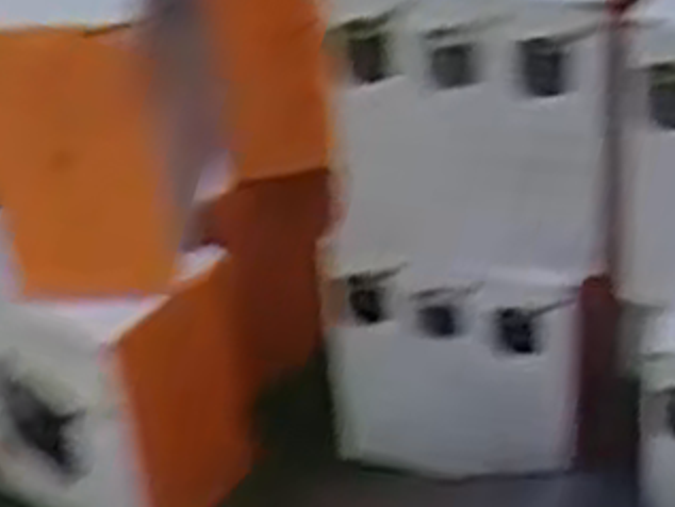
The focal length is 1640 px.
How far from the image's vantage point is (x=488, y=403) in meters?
0.632

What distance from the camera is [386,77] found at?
1.852 ft

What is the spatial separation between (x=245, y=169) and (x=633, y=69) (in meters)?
0.172

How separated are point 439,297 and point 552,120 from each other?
9.2 centimetres

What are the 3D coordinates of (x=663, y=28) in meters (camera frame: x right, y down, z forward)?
(0.102, -0.071, 0.512)

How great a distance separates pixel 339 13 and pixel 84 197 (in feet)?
0.359

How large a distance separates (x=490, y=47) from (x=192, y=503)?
224 mm

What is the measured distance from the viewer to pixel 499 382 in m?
0.623

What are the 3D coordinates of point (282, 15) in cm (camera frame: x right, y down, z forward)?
(-2.0, -8.8, 61.2)

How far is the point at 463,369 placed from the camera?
62.7 centimetres

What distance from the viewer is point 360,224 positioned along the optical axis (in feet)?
1.987

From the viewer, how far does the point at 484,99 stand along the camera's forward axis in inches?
21.95

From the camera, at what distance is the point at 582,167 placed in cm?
55.9

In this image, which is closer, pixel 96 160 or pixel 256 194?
pixel 96 160

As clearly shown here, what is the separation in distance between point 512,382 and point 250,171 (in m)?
0.130

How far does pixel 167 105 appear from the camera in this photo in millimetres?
579

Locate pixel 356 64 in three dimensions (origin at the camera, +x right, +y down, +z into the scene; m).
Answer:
(0.007, -0.065, 0.565)

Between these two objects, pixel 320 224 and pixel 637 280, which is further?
pixel 320 224

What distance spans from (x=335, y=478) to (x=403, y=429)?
35 mm

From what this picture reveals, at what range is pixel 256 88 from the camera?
622mm
